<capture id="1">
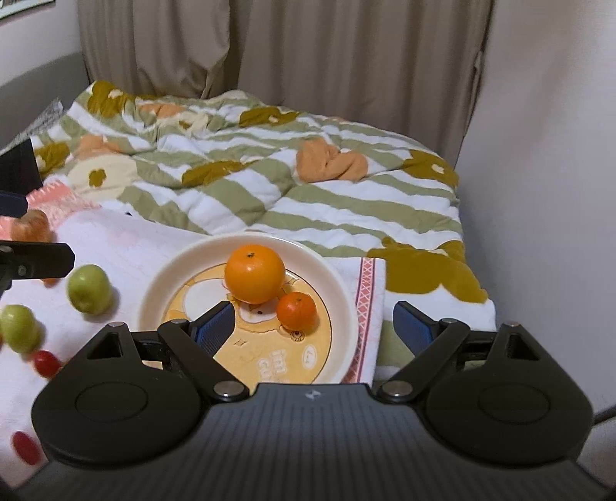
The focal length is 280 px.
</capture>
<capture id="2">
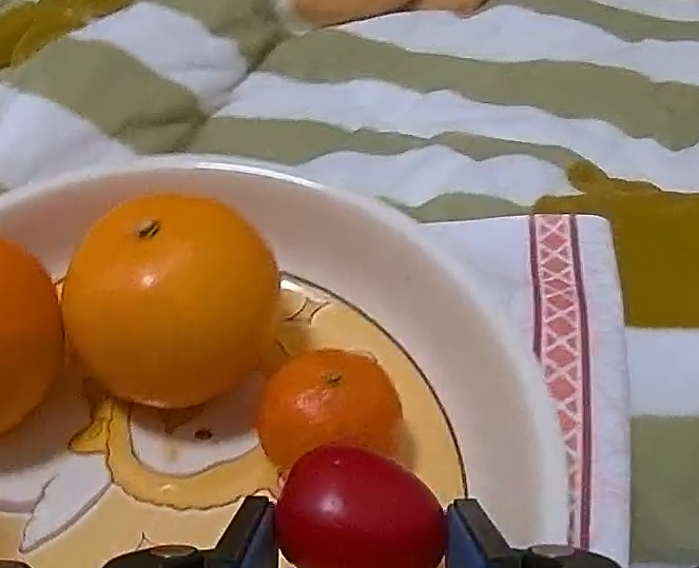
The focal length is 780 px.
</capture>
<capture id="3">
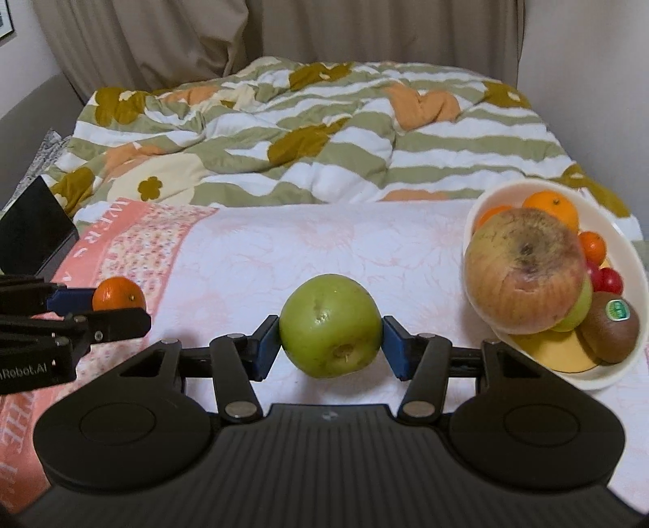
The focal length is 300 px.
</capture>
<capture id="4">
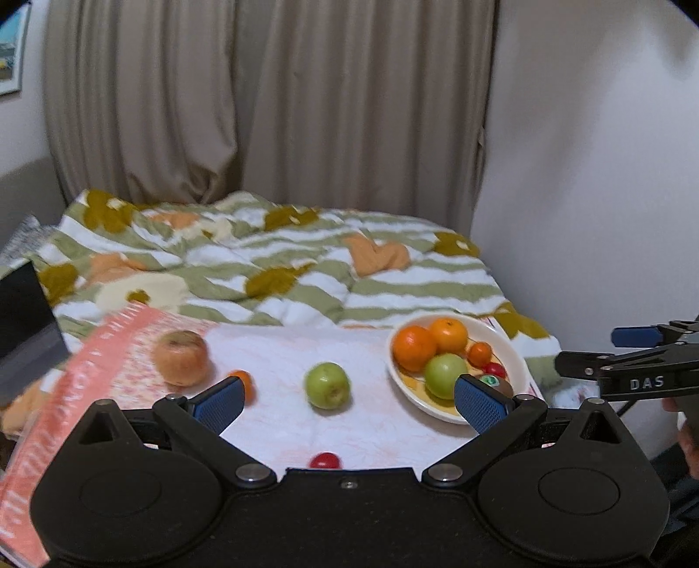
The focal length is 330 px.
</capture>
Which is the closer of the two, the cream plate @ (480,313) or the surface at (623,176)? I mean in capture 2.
The cream plate @ (480,313).
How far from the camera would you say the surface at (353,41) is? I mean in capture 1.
I'd estimate 1009 millimeters.
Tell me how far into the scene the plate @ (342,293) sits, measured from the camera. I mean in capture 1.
The plate @ (342,293) sits about 264 millimeters away.
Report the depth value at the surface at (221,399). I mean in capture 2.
Somewhere near 216 millimeters.
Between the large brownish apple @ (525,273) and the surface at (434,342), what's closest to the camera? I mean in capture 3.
Looks like the surface at (434,342).
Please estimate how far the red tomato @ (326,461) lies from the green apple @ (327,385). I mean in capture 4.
Estimated: 86 millimeters.
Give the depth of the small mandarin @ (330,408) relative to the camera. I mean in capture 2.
That's 185 millimeters.
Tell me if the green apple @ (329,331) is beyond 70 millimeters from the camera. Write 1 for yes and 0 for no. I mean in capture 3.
1
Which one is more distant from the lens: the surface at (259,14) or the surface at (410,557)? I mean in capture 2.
It would be the surface at (259,14).
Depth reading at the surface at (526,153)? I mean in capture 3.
589 millimeters.
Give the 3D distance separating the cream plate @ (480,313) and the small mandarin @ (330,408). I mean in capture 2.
My estimate is 49 millimeters.
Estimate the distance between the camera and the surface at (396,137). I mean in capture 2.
I'd estimate 580 millimeters.
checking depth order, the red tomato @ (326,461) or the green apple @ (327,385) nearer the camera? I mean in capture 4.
That would be the red tomato.
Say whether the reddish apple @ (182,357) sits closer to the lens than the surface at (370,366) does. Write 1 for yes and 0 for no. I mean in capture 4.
1
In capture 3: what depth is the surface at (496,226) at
144 millimeters or so.
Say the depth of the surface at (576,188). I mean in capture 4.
I'd estimate 753 millimeters.
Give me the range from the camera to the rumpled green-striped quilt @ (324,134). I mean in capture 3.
About 646 millimeters.
